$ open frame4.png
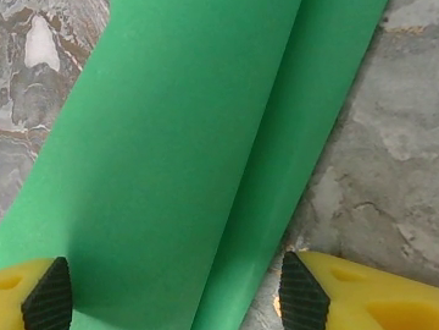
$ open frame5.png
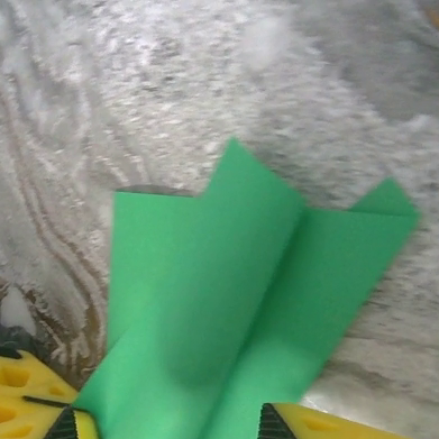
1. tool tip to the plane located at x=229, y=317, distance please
My estimate: 1.2in.
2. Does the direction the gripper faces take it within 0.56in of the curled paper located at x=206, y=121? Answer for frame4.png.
No.
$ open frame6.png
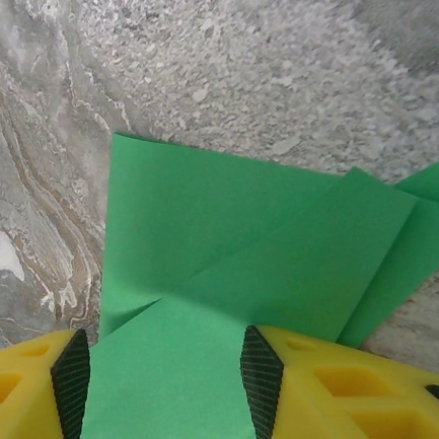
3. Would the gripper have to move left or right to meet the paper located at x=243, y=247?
From what I can see, right.
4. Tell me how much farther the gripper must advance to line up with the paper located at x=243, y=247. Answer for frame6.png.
Approx. 0.3in.
